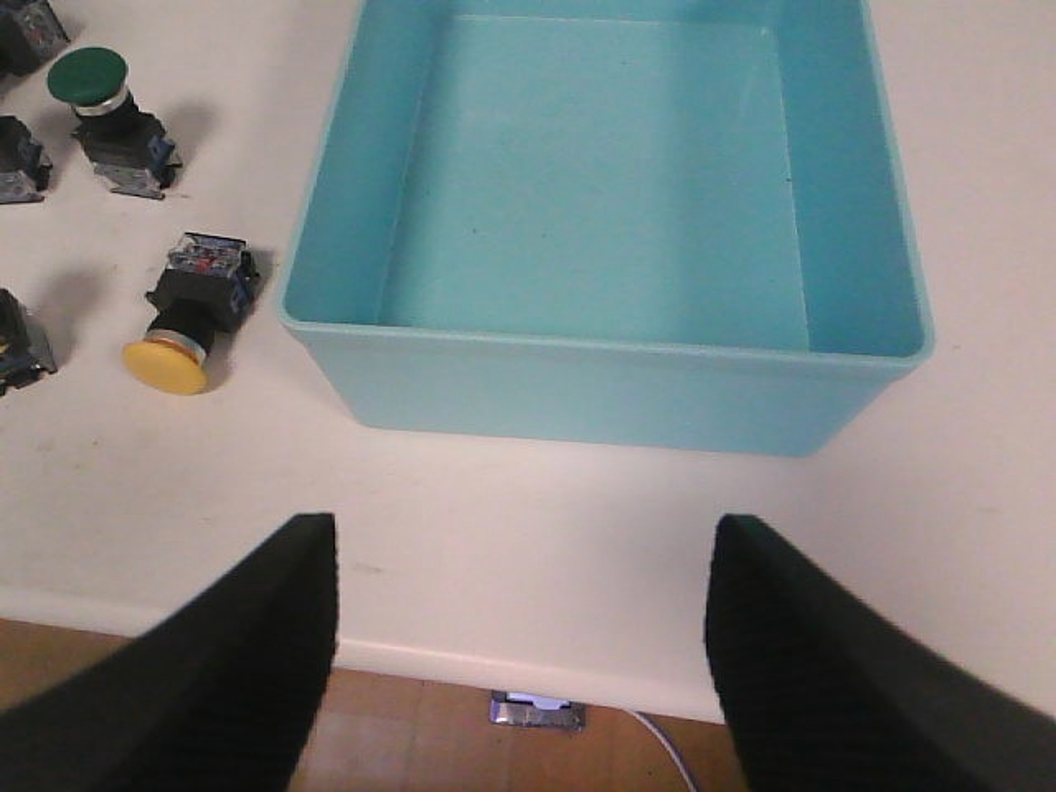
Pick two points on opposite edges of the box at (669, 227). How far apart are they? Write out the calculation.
Physical span ≈ 23.3 cm
Edge pixels: (301, 227), (909, 227)
Span in the image = 909 - 301 = 608 px
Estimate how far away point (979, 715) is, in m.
0.068
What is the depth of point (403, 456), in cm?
38.1
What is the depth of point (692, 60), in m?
0.503
